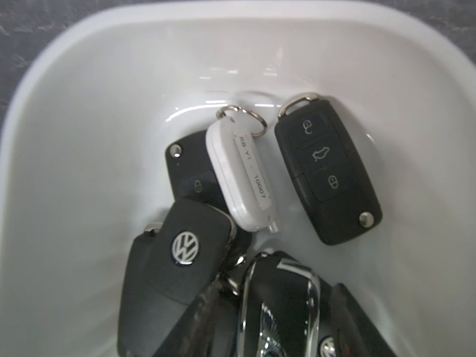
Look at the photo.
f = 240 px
**What's the left-right, up-down, front-back correction to get the jaws on the keys near (x=329, y=171)?
A. 0.025 m left, 0.028 m down, 0.036 m forward
B. 0.025 m left, 0.028 m up, 0.036 m forward
C. 0.025 m right, 0.028 m down, 0.036 m forward
D. 0.025 m right, 0.028 m up, 0.036 m forward**
D. 0.025 m right, 0.028 m up, 0.036 m forward

**What's the left-right, up-down, front-back correction to get the jaws on the white tag near (x=238, y=174)?
A. 0.017 m left, 0.030 m down, 0.031 m forward
B. 0.017 m left, 0.030 m up, 0.031 m forward**
B. 0.017 m left, 0.030 m up, 0.031 m forward

